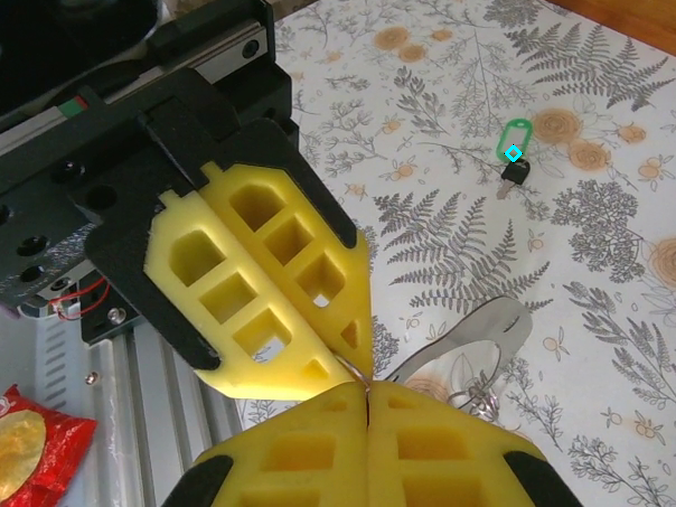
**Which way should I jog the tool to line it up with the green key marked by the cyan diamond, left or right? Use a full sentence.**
To center on the green key marked by the cyan diamond, the arm must translate right.

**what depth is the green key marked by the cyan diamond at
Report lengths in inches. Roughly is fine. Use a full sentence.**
From the viewpoint of this photo, the green key marked by the cyan diamond is 14 inches away.

